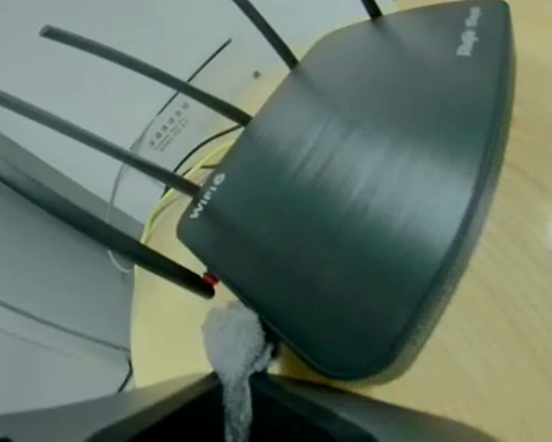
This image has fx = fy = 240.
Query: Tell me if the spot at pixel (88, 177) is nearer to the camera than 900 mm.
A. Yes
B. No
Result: A. Yes
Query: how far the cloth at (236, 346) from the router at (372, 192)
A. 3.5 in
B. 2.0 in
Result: A. 3.5 in
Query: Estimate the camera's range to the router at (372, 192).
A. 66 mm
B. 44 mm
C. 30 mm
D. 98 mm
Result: D. 98 mm
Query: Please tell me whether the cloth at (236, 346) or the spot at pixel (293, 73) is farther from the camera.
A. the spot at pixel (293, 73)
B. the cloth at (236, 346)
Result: A. the spot at pixel (293, 73)
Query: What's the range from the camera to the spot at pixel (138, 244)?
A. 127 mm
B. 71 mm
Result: A. 127 mm
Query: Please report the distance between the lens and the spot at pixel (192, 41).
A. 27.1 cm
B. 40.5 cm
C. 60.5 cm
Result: B. 40.5 cm
